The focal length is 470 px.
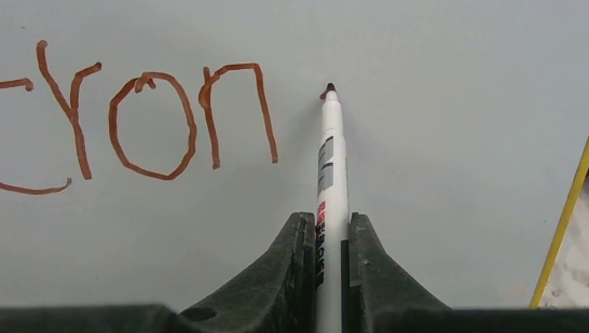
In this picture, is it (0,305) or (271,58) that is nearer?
(271,58)

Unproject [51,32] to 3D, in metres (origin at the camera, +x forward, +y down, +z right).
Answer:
(0.177, -0.048, -0.086)

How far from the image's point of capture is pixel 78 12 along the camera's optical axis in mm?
174

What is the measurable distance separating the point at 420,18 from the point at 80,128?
0.472 feet

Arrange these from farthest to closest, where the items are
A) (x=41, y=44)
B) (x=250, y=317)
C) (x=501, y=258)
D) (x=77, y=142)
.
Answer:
(x=501, y=258) > (x=77, y=142) > (x=41, y=44) > (x=250, y=317)

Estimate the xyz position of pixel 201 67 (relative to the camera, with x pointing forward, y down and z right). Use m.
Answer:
(0.190, -0.039, -0.036)

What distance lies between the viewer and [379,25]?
7.33 inches

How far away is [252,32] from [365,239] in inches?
4.08

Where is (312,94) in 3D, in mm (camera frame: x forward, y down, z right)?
(200, -31, 8)

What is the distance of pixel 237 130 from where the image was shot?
0.205m

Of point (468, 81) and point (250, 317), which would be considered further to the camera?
point (468, 81)

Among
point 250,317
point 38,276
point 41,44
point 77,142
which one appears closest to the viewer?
point 250,317

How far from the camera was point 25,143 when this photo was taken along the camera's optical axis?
199 millimetres

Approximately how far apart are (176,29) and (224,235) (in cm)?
10.0

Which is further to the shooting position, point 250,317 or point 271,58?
point 271,58

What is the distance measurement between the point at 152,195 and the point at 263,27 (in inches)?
3.57

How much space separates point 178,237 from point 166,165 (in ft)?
0.130

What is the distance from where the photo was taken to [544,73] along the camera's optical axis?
8.01 inches

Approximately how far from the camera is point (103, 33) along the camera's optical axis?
0.179m

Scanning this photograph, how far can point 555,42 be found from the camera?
196mm

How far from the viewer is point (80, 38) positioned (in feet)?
0.587

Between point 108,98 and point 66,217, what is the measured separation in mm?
62

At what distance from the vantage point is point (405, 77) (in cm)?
19.9
